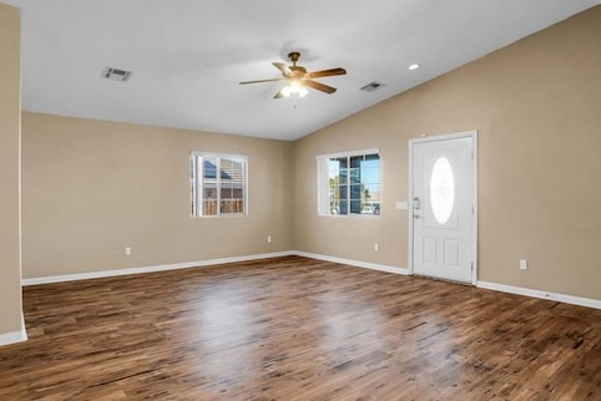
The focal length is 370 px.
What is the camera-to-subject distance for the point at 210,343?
316 centimetres

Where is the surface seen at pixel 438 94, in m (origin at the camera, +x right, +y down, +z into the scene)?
(2.04, -1.59, 5.78)

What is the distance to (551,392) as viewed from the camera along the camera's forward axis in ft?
8.12

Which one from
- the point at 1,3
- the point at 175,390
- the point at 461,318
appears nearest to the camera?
the point at 175,390

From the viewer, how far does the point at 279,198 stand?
26.5 ft

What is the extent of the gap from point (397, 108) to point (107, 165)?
15.7 feet

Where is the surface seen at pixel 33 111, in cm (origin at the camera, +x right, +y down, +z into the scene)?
(-386, -129, 516)

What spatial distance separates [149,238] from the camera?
6.20 meters

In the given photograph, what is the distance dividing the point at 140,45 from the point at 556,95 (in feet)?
16.0

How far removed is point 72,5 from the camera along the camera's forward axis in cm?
311

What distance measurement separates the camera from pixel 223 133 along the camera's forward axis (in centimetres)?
713

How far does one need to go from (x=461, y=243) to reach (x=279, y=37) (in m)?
3.79

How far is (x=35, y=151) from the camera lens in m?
5.18

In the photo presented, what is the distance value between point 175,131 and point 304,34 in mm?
3418

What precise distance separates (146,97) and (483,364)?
16.4 ft

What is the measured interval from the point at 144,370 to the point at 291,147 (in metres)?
6.21

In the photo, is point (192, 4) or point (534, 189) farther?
point (534, 189)

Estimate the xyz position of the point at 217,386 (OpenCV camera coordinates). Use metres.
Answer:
(-0.55, 1.22, 2.41)

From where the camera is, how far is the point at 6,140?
3.00 metres

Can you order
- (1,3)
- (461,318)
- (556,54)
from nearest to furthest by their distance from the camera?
(1,3) < (461,318) < (556,54)

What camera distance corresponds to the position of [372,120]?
264 inches

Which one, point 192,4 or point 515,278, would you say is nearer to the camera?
point 192,4

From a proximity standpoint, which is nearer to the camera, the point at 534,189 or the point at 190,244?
the point at 534,189
